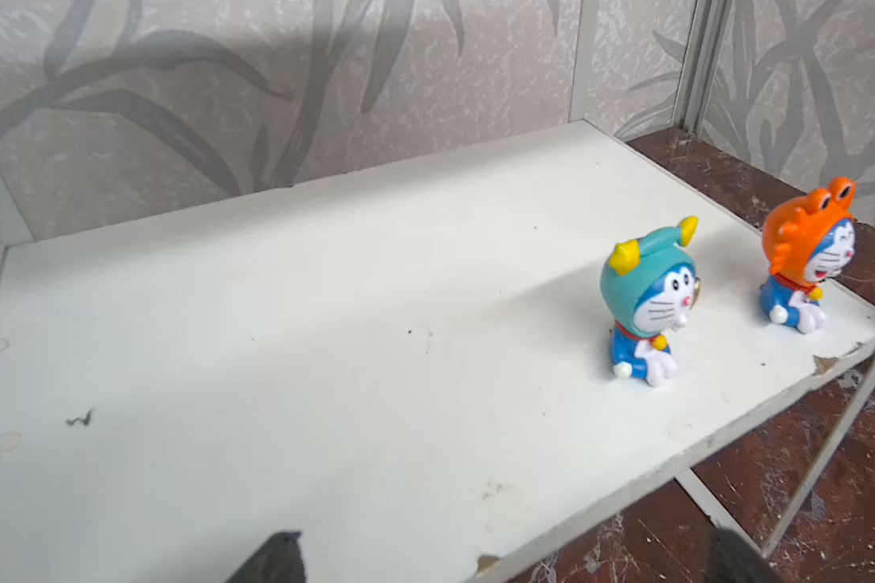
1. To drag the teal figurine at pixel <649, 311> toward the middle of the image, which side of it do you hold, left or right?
left
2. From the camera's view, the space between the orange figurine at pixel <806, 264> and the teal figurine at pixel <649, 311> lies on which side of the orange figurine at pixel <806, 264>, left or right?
left
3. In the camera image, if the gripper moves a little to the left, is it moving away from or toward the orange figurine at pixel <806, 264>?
away from
